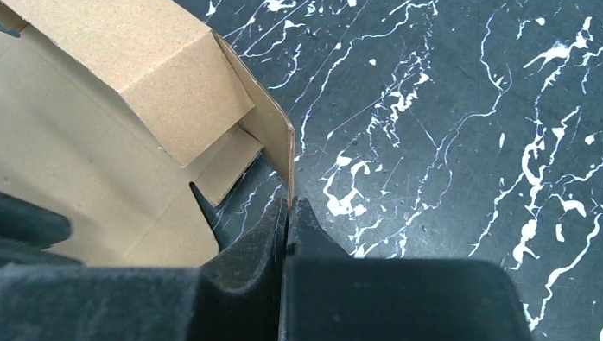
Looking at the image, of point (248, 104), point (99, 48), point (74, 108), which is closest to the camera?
point (99, 48)

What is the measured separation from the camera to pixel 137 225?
0.805ft

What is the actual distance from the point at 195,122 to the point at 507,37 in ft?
0.75

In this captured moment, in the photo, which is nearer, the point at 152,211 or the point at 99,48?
the point at 99,48

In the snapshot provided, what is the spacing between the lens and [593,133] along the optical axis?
0.25 metres

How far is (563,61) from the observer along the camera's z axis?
0.26 meters

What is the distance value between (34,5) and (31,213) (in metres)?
0.10

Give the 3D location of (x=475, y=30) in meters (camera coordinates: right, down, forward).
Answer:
(0.125, -0.100, 0.261)

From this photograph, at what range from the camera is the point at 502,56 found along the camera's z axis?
0.26 m

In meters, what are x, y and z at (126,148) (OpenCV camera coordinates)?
(-0.117, -0.015, 0.253)

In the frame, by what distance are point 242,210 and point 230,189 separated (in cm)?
1.6

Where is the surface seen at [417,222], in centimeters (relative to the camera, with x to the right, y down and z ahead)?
(7.5, 3.3, 24.1)

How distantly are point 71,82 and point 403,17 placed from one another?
0.24 m

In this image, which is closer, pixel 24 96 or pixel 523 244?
pixel 523 244

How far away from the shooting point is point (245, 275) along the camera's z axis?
2.82 inches

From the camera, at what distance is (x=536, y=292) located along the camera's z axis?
0.760 feet

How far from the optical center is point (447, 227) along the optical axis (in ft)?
0.79

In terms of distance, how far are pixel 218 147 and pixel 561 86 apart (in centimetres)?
23.9

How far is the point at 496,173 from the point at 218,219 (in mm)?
185

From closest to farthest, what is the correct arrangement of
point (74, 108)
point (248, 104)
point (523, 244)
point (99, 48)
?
point (99, 48)
point (248, 104)
point (523, 244)
point (74, 108)

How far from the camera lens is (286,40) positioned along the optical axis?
26.5 centimetres

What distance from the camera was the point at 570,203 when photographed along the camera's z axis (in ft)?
0.79

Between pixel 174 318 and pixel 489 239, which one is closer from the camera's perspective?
pixel 174 318
